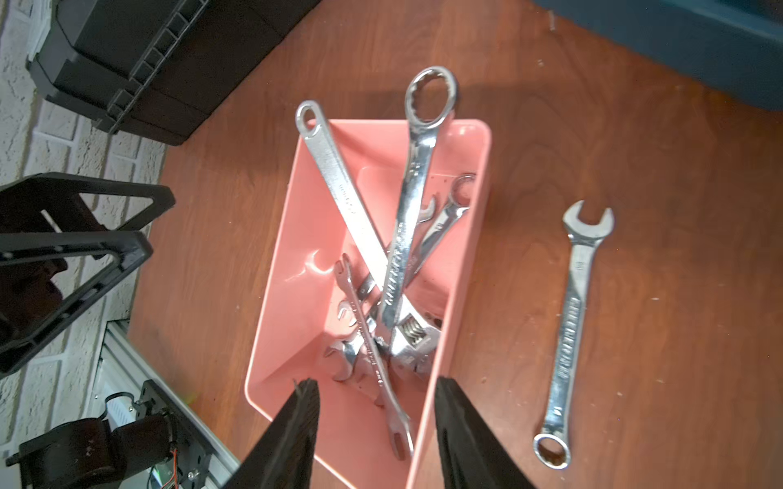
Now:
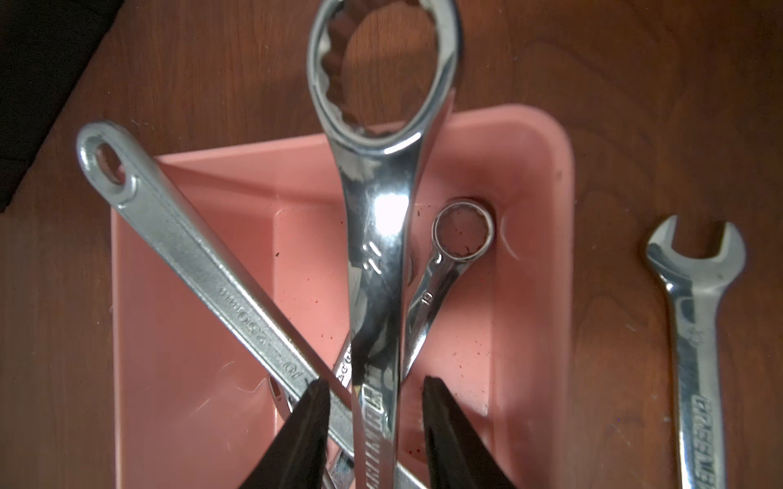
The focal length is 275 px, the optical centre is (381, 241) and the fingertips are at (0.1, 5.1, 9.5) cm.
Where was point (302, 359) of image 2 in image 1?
[369, 226]
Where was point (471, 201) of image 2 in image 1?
[472, 175]
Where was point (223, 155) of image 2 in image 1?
[352, 122]
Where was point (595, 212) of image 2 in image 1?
[544, 195]
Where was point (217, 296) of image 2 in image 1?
[338, 188]
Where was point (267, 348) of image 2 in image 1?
[354, 218]
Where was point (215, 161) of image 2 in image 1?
[348, 125]
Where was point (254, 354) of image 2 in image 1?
[346, 222]
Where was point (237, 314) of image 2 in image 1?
[344, 199]
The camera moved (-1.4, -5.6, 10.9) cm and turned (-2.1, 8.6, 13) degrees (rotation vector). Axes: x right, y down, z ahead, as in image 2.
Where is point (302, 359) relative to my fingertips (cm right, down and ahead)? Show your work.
Same point in image 1: (369, 226)
Lens distortion: small
Without the rotation = (369, 226) rotated by (2.1, -8.6, -13) degrees = (323, 223)
Shift in y = 223 - 359 = -136 px
Pixels from centre = 223 - 241 = -18 px
Depth = (focal length * move down - pixels from centre * move ahead) / shift = (275 * (-5.6) - (-18) * 10.9) / (-136) = (-1540 - (-196.2)) / (-136) = -1343.8 / (-136) = 9.9 cm
Right of the camera: about -2.8 cm
Down from the camera: about 3.9 cm
From the fingertips = (right, down, depth) - fingertips = (-2.8, 3.9, 9.9) - (0.1, 5.1, 9.5) = (-2.9, -1.2, 0.4) cm
Is that point where the fingertips would close? maybe
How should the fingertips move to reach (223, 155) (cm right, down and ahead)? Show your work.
Same point in image 1: (352, 122)
Lens distortion: small, but non-square pixels can throw off triangulation
Depth by eye: about 9.4 cm
Right of the camera: about -5.4 cm
Down from the camera: about -2.7 cm
From the fingertips = (right, down, depth) - fingertips = (-5.4, -2.7, 9.4) - (0.1, 5.1, 9.5) = (-5.5, -7.8, -0.1) cm
Is that point where the fingertips would close? no
